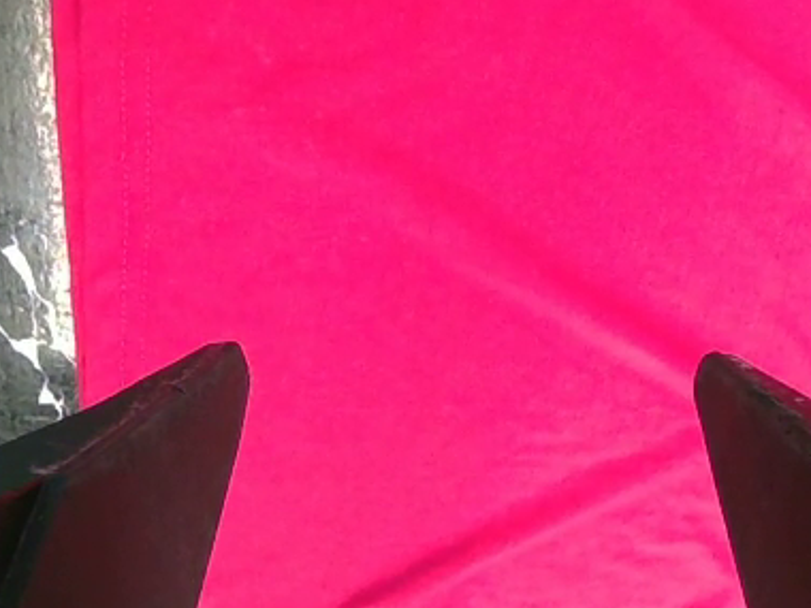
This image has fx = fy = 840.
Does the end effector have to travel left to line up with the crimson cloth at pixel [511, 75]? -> no
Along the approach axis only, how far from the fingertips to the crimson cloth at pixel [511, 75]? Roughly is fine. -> About 6 inches along the axis.
